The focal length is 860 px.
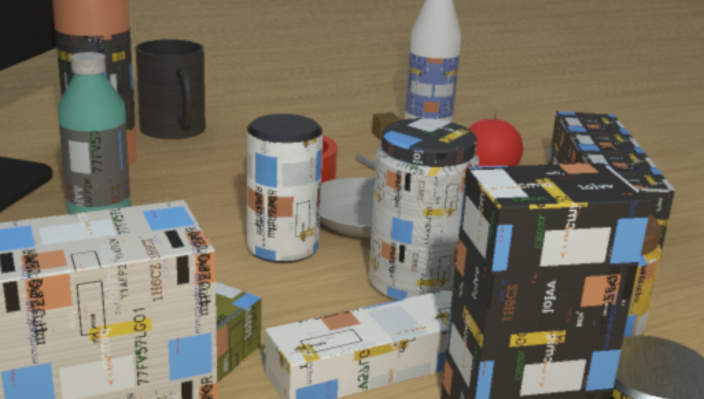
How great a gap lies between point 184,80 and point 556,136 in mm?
430

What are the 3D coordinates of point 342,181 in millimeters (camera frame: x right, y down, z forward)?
(-10, -18, 892)

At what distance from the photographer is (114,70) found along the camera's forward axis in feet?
2.993

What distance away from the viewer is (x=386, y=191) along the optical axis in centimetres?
69.2

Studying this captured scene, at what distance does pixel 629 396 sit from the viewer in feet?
1.868

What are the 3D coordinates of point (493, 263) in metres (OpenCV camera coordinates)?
(0.081, 0.037, 0.497)

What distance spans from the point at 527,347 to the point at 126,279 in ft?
0.797

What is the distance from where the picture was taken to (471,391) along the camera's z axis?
21.39 inches

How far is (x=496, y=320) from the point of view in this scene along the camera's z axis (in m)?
0.514

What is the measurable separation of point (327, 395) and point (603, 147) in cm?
43.7

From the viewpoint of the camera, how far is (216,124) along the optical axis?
43.55 inches

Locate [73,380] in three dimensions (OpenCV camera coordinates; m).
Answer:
(-0.145, 0.095, 0.455)

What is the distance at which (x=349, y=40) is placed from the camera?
5.066 ft

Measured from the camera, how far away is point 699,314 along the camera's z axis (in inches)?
28.74

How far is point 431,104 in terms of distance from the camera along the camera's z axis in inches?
40.76
